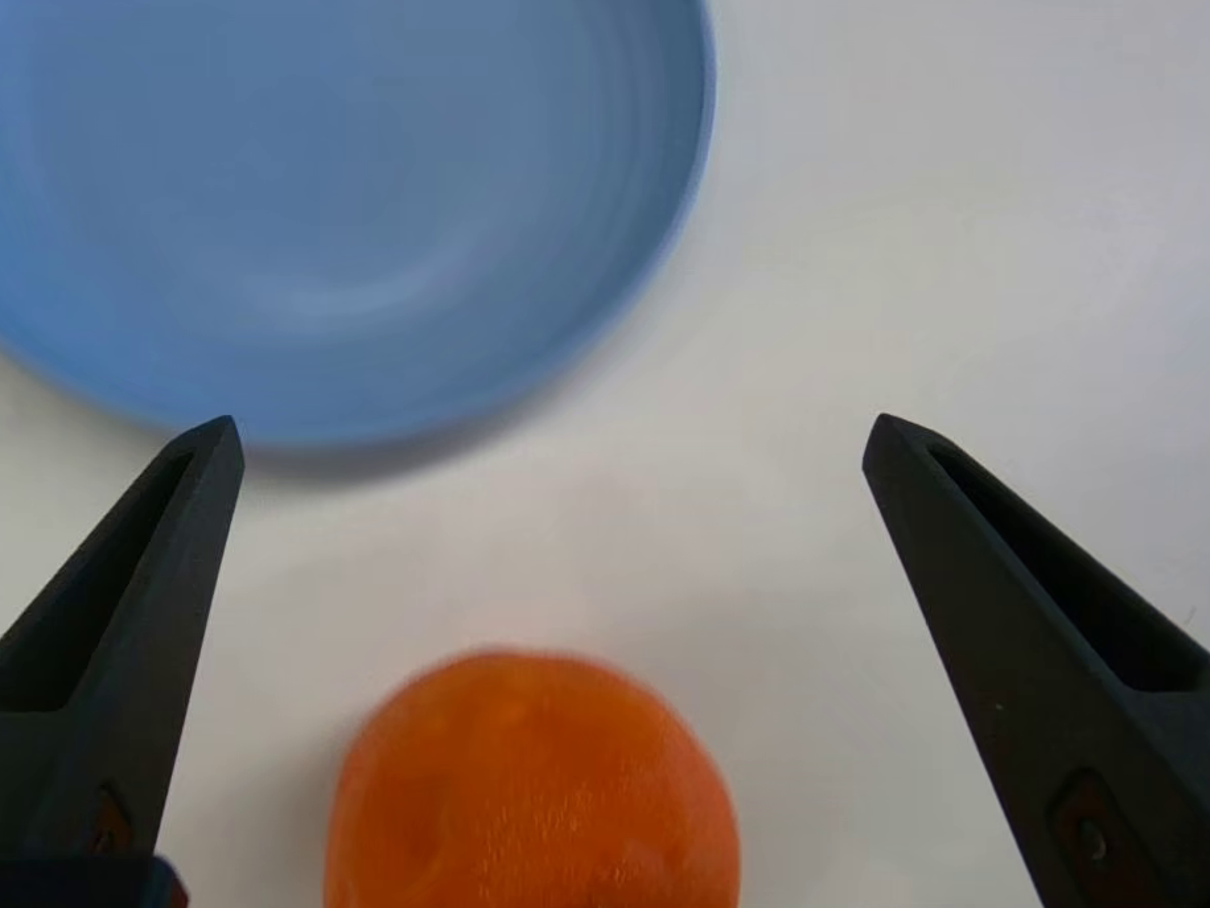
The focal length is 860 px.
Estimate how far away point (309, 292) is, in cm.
20.9
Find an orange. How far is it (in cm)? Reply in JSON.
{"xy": [530, 791], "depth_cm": 13.3}
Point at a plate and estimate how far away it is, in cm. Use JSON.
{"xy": [270, 190], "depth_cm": 21.2}
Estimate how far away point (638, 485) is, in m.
0.217
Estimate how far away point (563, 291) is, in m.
0.207
